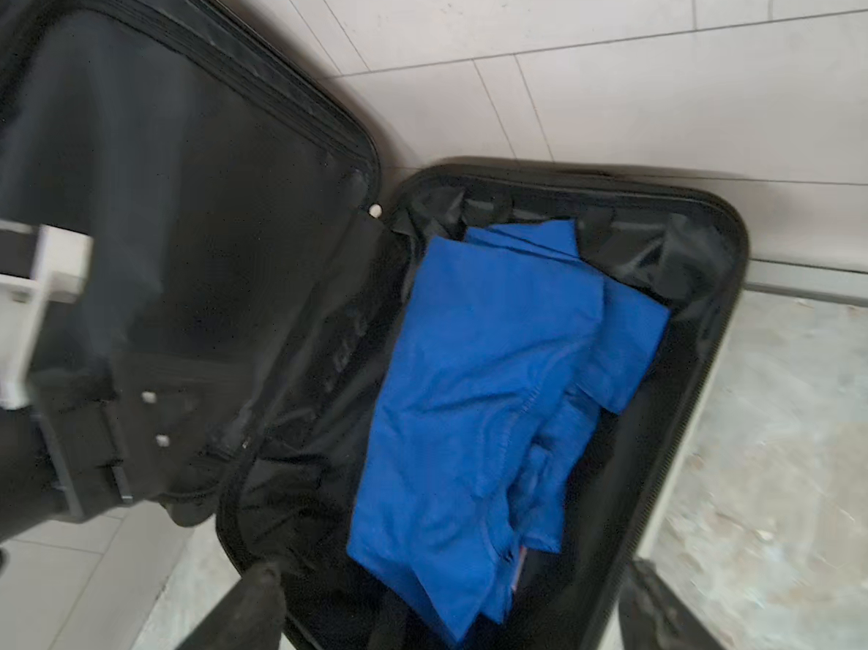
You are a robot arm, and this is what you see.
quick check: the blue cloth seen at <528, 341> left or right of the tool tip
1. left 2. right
2. right

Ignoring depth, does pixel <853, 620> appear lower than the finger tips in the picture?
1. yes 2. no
1. yes

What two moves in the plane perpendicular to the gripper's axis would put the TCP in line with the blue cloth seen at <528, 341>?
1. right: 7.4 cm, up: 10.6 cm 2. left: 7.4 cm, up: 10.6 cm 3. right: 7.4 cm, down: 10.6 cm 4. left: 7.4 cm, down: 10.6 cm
3. right: 7.4 cm, down: 10.6 cm

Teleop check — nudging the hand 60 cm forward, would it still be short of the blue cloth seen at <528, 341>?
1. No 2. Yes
1. No

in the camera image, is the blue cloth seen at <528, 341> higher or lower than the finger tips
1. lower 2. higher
2. higher

